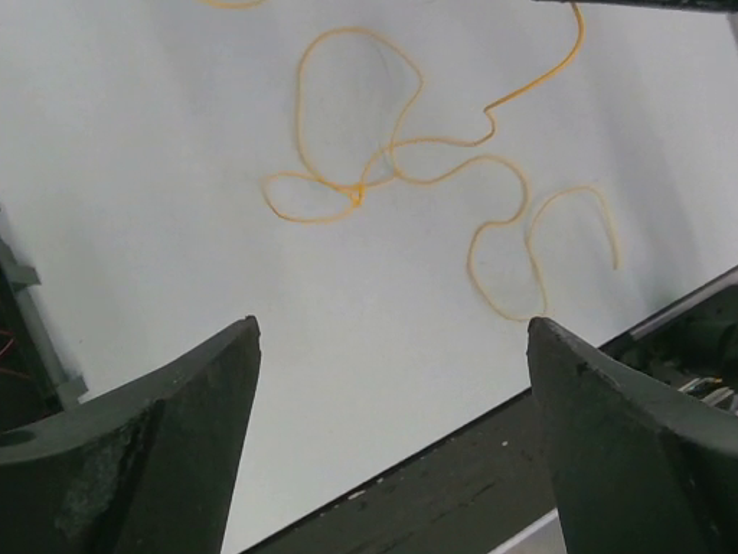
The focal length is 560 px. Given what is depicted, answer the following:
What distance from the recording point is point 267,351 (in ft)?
1.618

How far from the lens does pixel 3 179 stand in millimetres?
438

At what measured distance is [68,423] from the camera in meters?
0.082

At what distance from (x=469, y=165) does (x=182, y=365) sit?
1.562ft

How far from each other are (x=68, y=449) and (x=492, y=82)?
21.97 inches

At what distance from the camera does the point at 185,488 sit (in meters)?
0.098

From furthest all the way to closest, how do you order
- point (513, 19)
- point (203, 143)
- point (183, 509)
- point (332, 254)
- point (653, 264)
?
1. point (653, 264)
2. point (513, 19)
3. point (332, 254)
4. point (203, 143)
5. point (183, 509)

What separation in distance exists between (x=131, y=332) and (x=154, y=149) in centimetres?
15.0

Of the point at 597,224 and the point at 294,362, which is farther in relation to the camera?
the point at 597,224

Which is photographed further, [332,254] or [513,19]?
[513,19]

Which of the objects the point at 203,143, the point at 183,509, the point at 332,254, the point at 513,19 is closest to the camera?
the point at 183,509

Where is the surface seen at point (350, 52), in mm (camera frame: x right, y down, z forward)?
(-16, -208, 514)

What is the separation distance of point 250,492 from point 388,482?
4.85 inches

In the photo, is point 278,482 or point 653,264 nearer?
point 278,482

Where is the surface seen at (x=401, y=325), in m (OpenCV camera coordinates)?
(0.031, 0.045, 0.528)

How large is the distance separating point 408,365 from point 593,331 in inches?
8.33

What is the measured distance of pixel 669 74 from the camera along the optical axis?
0.622 metres

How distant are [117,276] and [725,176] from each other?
66.7 cm

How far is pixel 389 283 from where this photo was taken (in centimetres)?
52.4

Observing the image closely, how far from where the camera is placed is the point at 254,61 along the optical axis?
19.28 inches

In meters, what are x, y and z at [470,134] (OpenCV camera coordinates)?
(0.101, -0.141, 0.548)

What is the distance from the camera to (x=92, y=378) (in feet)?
1.494

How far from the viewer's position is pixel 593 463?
97mm
